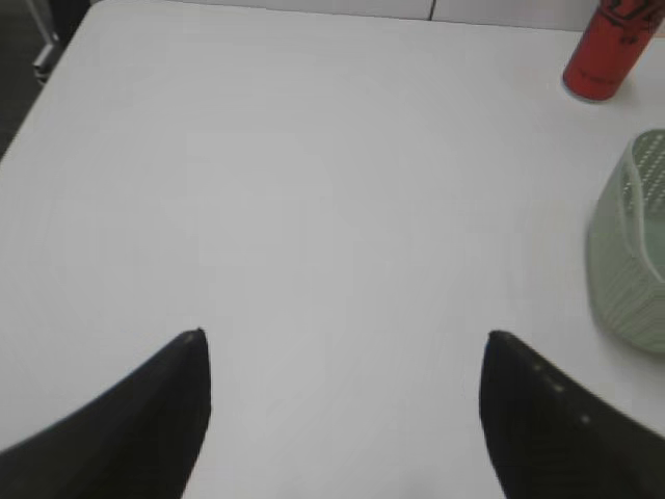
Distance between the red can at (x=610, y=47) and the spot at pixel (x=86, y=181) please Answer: 50.1 cm
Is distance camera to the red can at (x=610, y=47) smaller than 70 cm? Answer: Yes
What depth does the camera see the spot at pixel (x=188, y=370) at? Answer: 10.3 cm
